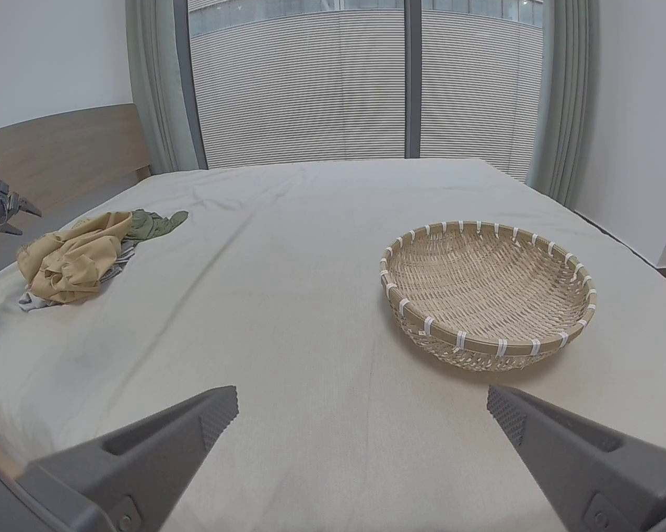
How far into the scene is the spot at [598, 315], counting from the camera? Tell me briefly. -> The camera depth at the spot at [598, 315] is 28.6cm.
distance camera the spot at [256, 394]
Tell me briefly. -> The depth of the spot at [256, 394] is 27.6cm.
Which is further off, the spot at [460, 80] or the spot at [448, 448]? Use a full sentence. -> Of the pair the spot at [460, 80] and the spot at [448, 448], the one farther out is the spot at [460, 80].
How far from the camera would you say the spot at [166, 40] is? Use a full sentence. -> Along the camera's viewing axis, the spot at [166, 40] is 115.5cm out.
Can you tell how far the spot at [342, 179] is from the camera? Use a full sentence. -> From where the picture was taken, the spot at [342, 179] is about 99.2cm away.
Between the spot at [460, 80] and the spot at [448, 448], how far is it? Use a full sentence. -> The vector from the spot at [448, 448] to the spot at [460, 80] has a length of 176.3cm.
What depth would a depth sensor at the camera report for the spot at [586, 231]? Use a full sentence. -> Looking through the camera, the spot at [586, 231] is about 49.7cm away.
